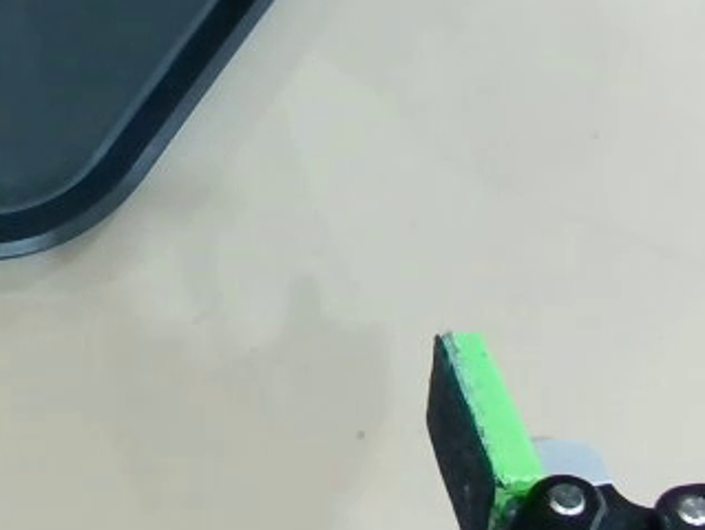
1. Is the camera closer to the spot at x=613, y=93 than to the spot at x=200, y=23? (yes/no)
no
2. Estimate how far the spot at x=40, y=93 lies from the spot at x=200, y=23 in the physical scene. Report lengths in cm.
5.5 centimetres
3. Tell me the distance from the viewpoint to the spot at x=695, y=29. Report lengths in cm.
31.6 centimetres
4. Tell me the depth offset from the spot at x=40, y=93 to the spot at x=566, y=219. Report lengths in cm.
6.4 centimetres
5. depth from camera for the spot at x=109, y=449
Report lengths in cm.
23.3 centimetres
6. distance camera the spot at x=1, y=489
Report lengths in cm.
22.2 centimetres
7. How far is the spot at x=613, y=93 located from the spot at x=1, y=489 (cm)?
25.9 centimetres
